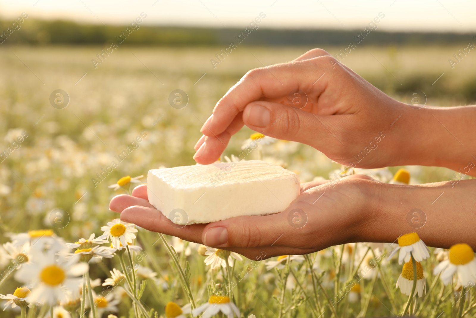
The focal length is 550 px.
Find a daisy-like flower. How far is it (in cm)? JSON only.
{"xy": [52, 277], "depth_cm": 29.9}
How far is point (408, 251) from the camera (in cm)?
36.3
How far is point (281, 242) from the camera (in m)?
0.392
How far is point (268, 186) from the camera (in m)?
0.438
